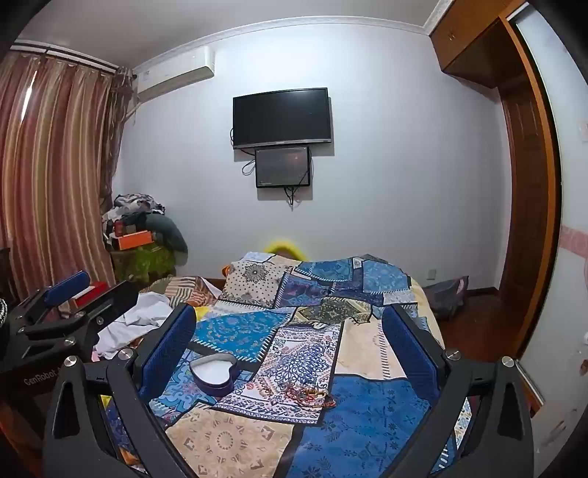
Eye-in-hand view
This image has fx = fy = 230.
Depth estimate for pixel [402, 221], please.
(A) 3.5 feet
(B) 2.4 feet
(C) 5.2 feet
(C) 5.2 feet

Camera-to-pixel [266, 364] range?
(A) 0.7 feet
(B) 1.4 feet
(B) 1.4 feet

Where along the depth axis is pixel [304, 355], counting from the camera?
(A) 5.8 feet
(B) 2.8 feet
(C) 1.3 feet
(C) 1.3 feet

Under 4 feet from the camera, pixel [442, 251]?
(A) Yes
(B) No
(B) No

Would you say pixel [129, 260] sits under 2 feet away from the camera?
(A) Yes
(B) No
(B) No

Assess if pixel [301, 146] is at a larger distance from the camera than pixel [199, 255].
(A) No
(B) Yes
(A) No

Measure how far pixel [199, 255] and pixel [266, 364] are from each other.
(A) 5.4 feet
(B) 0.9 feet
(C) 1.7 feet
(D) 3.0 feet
(A) 5.4 feet

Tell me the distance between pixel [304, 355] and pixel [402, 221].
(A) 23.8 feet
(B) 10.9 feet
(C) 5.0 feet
(C) 5.0 feet

